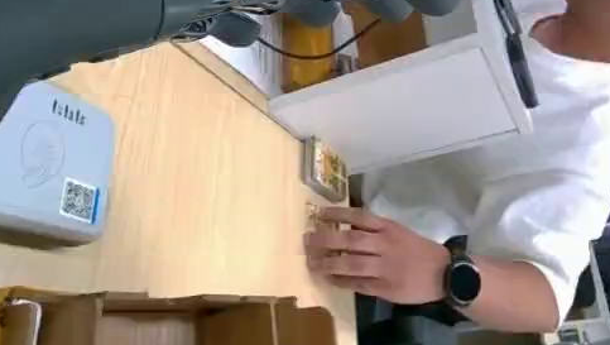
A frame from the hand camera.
Along the camera's viewing axis, point column 371, row 191 is 33 inches out.
Of point column 394, row 271 and point column 210, row 336, the one farther from the camera is point column 394, row 271.
The depth gap between point column 63, row 308 and the farther point column 502, row 29 is 10 inches.
The depth of point column 422, row 201 is 32 inches.
The distance from the camera to point column 594, row 190 is 28 inches.
